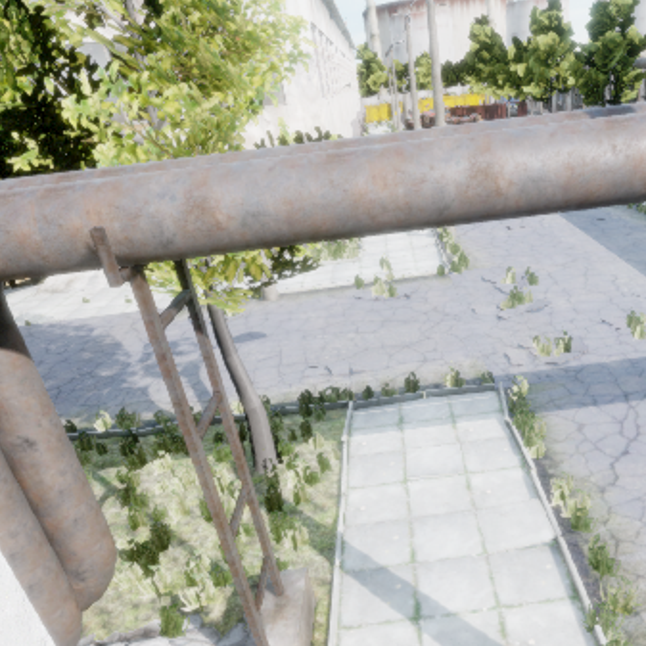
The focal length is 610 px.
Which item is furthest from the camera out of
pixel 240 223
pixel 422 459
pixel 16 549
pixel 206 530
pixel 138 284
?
pixel 422 459

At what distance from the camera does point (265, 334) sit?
17.9 m

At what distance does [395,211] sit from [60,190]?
2205 millimetres

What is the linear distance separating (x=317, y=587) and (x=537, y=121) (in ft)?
20.1

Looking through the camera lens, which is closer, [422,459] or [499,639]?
[499,639]

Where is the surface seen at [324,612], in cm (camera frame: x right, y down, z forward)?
(2, 368, 741)

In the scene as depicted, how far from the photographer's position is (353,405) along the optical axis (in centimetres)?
1253

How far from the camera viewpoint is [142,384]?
1589cm

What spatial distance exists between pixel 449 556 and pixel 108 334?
14973 mm

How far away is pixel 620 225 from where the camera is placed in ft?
76.2

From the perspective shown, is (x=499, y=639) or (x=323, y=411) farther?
(x=323, y=411)

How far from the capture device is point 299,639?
646cm

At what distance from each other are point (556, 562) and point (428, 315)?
1039 centimetres

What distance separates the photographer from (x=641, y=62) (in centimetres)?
3672

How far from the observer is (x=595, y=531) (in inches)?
302

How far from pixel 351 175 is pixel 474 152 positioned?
32.2 inches

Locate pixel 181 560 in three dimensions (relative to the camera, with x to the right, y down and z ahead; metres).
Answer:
(-2.05, 3.52, 9.02)

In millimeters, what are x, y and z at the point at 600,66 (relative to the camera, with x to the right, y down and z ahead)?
(17247, -15556, 38492)

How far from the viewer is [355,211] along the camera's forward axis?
430cm

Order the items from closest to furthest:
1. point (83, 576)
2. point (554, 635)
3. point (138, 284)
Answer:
point (138, 284) → point (554, 635) → point (83, 576)

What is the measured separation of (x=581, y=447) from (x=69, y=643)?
7.84 meters

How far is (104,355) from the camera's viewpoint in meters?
18.4

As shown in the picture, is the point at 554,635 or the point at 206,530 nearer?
the point at 554,635
